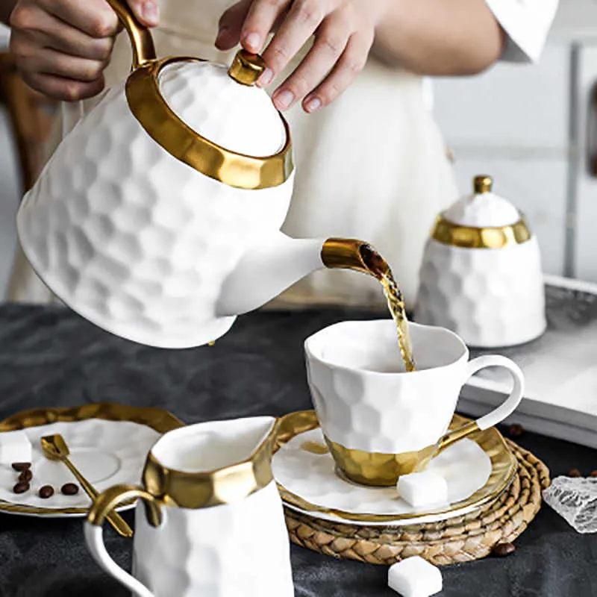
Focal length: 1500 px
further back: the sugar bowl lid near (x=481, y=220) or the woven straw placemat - The sugar bowl lid.
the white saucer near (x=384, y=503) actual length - 0.141 meters.
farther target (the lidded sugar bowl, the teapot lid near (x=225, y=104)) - The lidded sugar bowl.
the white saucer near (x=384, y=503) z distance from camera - 0.891 meters.
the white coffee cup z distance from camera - 0.877 meters.
